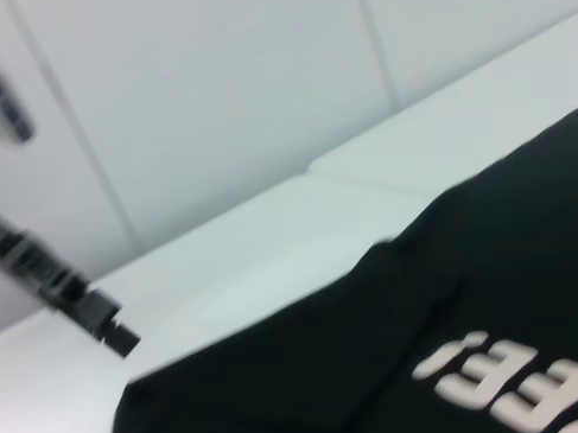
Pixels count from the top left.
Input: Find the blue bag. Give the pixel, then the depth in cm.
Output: No blue bag visible.
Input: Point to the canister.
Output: Not in this picture.
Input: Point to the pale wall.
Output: 197,65
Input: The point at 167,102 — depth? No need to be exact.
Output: About 84 cm.
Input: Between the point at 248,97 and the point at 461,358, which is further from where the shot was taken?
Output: The point at 248,97.
